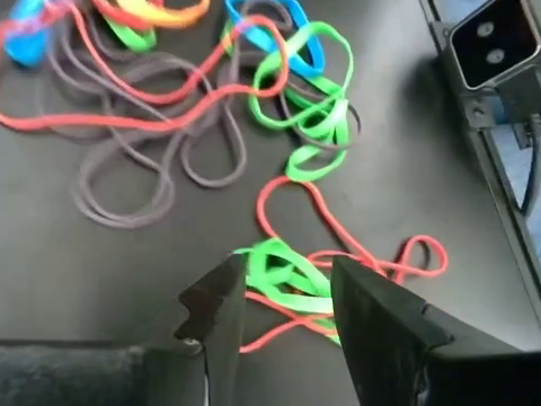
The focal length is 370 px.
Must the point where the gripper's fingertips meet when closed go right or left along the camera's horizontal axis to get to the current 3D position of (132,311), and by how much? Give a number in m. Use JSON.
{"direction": "left", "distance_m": 0.056}

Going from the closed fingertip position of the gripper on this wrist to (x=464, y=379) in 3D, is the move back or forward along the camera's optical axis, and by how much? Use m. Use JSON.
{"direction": "back", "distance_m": 0.073}

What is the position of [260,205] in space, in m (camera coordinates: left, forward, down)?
(0.005, 0.168, 0.001)

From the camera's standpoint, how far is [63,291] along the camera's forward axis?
13.0cm

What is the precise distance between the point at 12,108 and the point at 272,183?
0.371 feet

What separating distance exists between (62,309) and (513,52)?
0.844 ft

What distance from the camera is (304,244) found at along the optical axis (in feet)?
0.572

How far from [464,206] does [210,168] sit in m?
0.155

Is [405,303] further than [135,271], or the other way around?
[135,271]

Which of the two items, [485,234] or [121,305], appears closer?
[121,305]

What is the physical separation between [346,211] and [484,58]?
13.0 centimetres

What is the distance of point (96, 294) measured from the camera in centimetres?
13.4

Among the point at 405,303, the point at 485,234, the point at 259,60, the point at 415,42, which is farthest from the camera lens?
the point at 415,42

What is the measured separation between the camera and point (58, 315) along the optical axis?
0.127 m

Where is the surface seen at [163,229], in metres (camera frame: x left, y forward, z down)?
(0.045, 0.150, 0.011)

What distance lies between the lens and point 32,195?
0.440 ft

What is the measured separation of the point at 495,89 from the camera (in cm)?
22.8

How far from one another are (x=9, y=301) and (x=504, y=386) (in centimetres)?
14.5

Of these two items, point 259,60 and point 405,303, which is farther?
point 259,60

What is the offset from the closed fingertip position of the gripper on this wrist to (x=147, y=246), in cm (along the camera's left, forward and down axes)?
(5.3, 3.6, -0.2)

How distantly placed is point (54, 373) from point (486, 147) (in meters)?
0.269

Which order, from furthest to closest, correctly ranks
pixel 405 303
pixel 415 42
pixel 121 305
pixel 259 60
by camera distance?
1. pixel 415 42
2. pixel 259 60
3. pixel 121 305
4. pixel 405 303

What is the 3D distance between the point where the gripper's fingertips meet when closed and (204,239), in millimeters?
56

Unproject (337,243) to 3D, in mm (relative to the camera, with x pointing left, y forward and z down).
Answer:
(-32, 182, 20)

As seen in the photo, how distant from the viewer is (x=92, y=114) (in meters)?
0.150

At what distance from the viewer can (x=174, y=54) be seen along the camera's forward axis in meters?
0.173

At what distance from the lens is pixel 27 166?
0.136 m
